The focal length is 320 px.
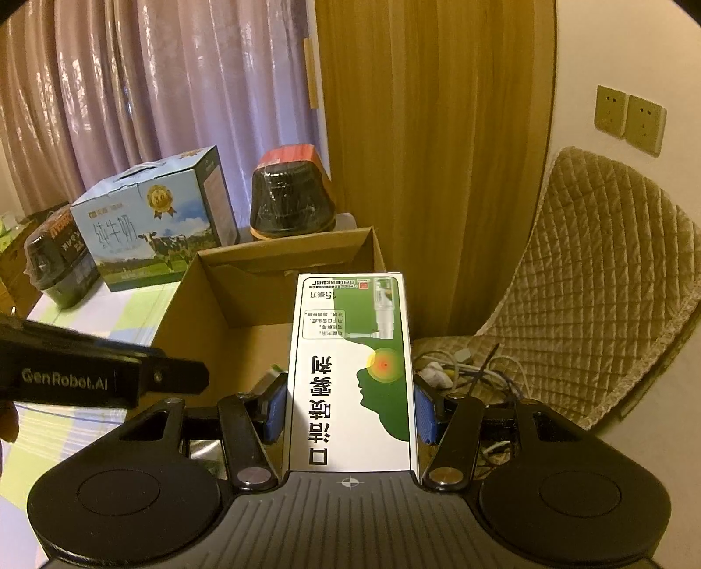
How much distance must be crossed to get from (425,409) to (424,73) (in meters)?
0.605

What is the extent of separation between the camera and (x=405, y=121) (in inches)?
21.57

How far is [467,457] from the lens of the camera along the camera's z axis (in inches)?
2.49

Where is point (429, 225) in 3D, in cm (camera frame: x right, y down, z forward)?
(18.1, -17.5, 71.0)

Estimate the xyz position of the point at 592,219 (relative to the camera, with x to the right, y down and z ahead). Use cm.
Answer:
(43.2, -15.0, 45.2)

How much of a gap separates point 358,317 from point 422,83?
56.4 centimetres

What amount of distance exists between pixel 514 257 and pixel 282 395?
0.837 metres

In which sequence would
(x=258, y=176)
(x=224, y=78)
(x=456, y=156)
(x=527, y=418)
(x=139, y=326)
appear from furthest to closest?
(x=224, y=78) > (x=456, y=156) > (x=139, y=326) > (x=258, y=176) > (x=527, y=418)

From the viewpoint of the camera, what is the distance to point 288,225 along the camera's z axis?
42.8cm

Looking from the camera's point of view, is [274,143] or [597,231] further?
[274,143]

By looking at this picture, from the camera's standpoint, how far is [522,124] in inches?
22.05

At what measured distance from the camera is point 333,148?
574 millimetres

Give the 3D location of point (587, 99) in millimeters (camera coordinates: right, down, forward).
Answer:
(463, -397, 415)

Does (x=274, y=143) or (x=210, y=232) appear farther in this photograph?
(x=274, y=143)

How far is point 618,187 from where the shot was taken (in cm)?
37.6

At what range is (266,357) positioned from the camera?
39.6 centimetres

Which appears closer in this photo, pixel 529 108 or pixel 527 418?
pixel 527 418

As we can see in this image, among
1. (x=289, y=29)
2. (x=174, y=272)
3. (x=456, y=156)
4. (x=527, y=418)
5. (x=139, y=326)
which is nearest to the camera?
(x=527, y=418)

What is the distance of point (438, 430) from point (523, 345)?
702 mm

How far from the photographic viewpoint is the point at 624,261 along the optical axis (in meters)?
0.383

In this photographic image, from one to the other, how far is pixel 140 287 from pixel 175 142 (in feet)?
3.248

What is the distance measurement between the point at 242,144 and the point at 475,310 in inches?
44.00

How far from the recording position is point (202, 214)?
45.6 cm
